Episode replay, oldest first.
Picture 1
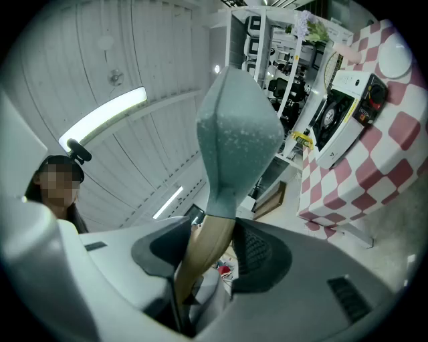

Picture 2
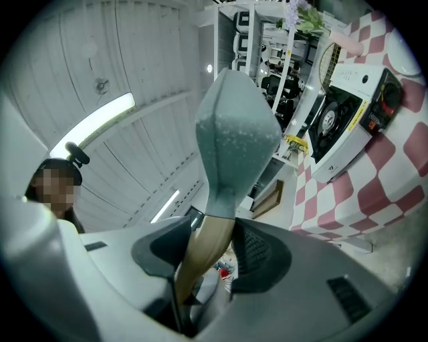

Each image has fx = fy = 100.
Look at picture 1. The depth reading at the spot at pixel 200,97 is 2.16 metres.
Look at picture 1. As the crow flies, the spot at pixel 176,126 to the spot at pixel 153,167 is 1.05 metres.
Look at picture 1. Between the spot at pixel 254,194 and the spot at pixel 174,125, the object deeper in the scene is the spot at pixel 254,194.
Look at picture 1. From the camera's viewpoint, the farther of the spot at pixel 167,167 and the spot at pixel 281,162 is the spot at pixel 281,162.
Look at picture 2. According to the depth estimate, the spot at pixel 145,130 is 1.57 metres from the camera.
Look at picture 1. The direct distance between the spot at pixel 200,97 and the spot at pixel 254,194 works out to 4.05 metres.
